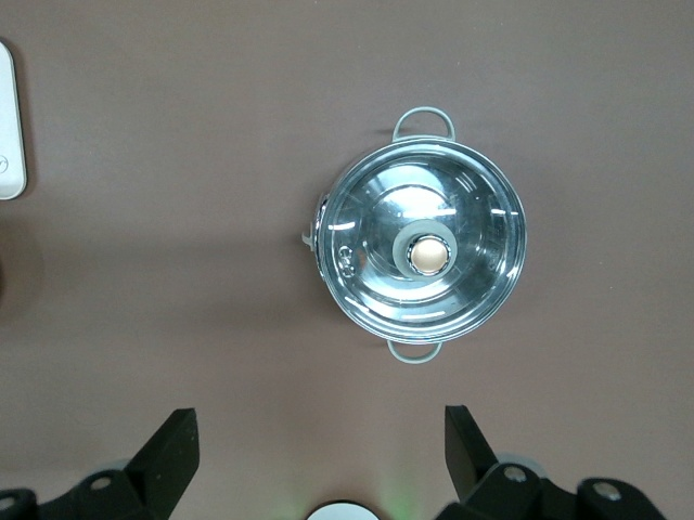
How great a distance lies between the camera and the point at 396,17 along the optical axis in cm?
55.7

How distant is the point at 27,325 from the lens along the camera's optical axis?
656mm

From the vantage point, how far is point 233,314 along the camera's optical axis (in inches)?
25.48

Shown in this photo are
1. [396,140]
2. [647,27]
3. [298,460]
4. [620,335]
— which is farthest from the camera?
[298,460]

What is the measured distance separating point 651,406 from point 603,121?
456mm

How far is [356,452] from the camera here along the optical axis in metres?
0.69

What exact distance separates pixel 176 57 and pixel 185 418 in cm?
57.4

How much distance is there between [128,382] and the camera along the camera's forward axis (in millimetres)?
674

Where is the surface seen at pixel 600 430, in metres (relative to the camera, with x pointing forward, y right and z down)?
(0.677, 0.408, 0.276)

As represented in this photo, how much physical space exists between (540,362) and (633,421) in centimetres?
19.1

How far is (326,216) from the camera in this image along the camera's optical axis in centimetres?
49.5

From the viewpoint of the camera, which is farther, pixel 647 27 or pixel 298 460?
pixel 298 460

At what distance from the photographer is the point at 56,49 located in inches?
22.44

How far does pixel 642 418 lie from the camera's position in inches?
26.45

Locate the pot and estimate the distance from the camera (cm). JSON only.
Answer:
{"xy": [423, 254], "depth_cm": 43.8}

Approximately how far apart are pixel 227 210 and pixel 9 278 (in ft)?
1.18

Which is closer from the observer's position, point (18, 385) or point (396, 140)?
point (396, 140)

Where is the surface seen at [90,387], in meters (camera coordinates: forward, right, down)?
(0.676, -0.421, 0.204)
